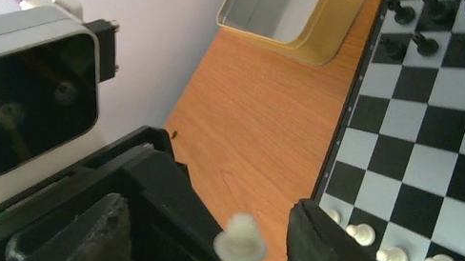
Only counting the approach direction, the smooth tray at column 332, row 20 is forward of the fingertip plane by 31.0 centimetres.
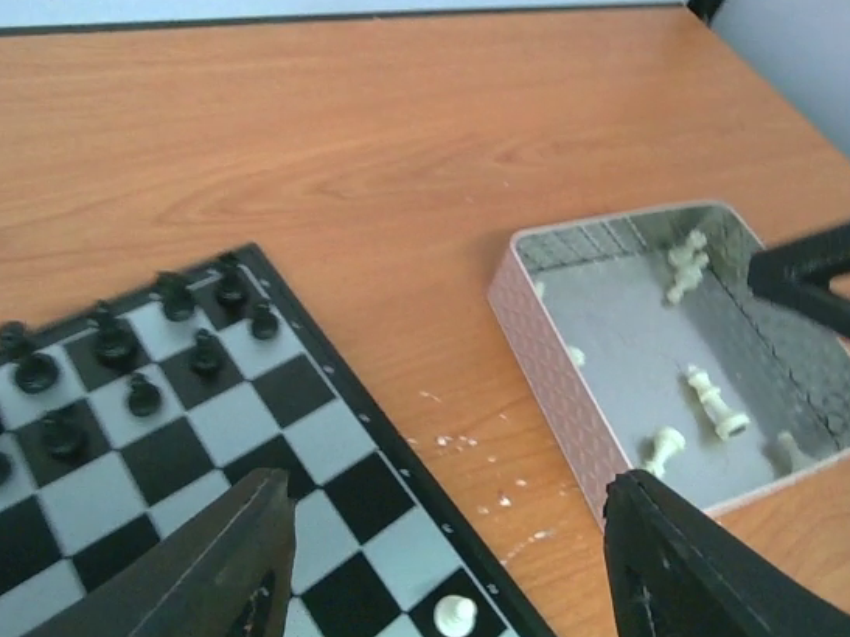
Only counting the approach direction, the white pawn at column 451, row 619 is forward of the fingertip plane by 9.3 centimetres.
